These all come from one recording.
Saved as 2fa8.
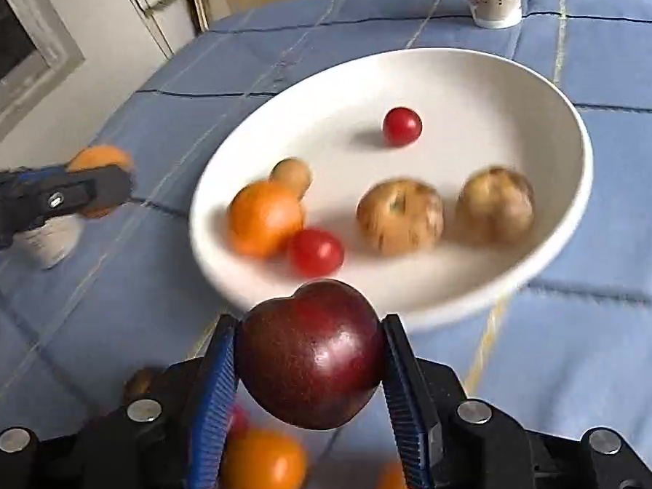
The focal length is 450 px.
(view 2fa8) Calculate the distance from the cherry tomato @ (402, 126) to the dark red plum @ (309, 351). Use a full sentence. In the real scene, the cherry tomato @ (402, 126) and the dark red plum @ (309, 351) are separated by 9.0 inches, point to point.
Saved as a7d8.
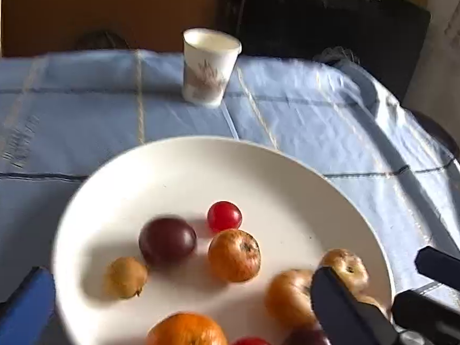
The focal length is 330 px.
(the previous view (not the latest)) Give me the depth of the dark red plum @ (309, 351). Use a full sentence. The dark red plum @ (309, 351) lies at roughly 4.0 inches from the camera.
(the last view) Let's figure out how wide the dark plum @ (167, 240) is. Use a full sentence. From the image, the width of the dark plum @ (167, 240) is estimated at 1.6 inches.
